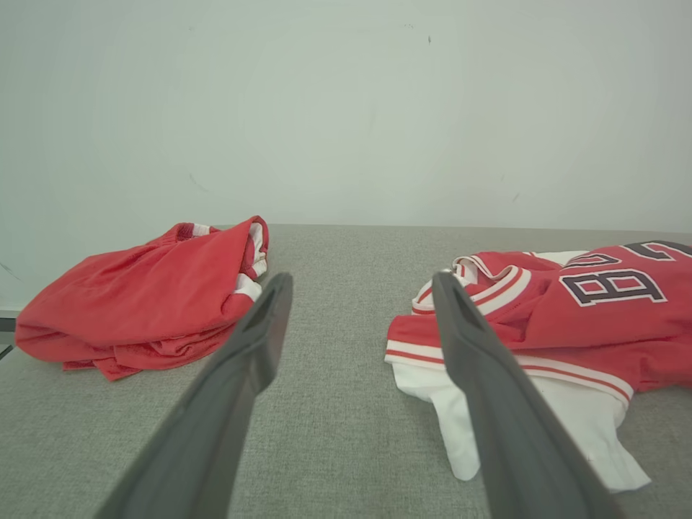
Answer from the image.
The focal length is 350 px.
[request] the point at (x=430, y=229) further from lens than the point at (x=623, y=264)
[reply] yes
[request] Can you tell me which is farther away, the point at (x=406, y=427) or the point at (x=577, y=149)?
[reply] the point at (x=577, y=149)
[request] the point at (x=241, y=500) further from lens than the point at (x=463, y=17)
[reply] no
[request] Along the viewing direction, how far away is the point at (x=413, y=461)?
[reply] 19.4 centimeters
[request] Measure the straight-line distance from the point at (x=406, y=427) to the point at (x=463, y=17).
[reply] 57.7 centimeters
